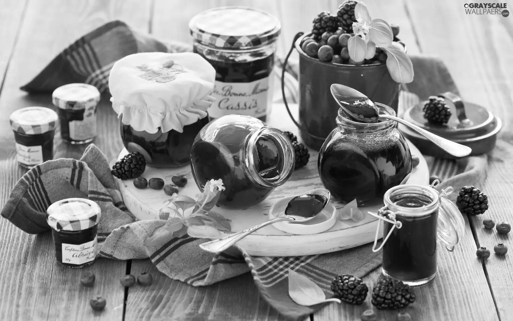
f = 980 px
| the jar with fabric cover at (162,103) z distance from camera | 84 centimetres. |
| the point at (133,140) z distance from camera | 89 centimetres. |
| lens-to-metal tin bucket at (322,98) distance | 91 centimetres. |
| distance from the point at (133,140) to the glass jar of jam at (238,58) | 13 centimetres. |
